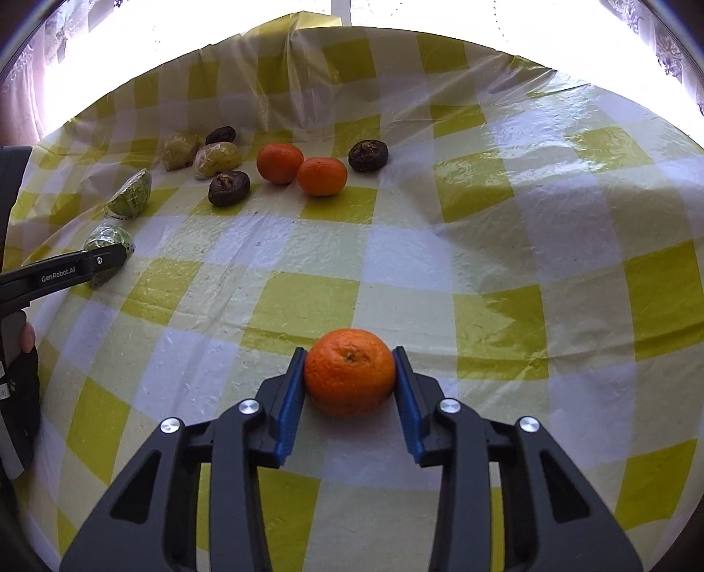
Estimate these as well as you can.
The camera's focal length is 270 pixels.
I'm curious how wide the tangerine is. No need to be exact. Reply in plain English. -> About 36 millimetres across.
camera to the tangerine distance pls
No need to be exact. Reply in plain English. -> It's about 96 millimetres away.
